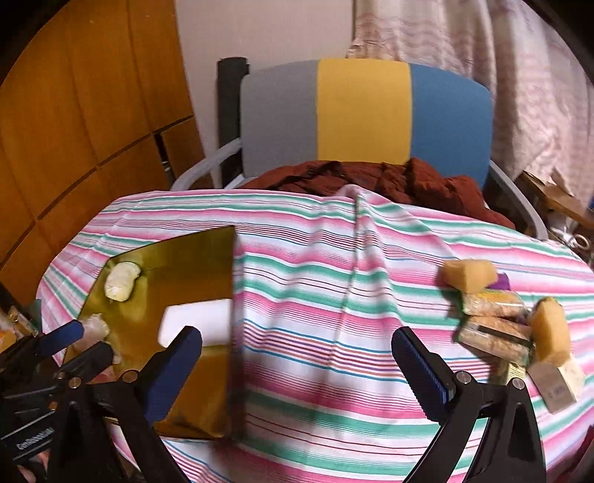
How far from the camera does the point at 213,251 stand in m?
0.346

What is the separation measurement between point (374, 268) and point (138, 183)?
3.906 ft

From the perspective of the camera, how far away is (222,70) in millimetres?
842

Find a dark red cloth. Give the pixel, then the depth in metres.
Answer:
(371, 178), 0.728 metres

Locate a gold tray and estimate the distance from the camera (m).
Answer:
(201,253), 0.347 m

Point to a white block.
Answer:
(197, 323)

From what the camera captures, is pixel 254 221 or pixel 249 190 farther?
pixel 249 190

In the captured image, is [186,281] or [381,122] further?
[381,122]

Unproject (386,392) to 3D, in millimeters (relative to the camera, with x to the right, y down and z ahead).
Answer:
(90, 131, 185)

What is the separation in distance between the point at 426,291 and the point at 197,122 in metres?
1.606

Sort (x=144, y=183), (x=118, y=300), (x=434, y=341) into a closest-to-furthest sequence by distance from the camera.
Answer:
(x=434, y=341) < (x=118, y=300) < (x=144, y=183)

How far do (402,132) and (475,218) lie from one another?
0.535 metres

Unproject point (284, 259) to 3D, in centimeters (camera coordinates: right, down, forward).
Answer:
(-1.7, 0.0, 34.0)

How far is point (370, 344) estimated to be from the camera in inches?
8.87

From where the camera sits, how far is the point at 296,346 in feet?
0.770

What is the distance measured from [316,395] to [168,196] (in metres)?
0.635

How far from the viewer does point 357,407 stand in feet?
0.586

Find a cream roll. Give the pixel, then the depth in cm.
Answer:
(121, 285), 28.8 cm

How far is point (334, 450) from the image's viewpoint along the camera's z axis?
0.150m

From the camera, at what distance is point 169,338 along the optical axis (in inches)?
9.10

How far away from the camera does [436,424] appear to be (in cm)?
15.0
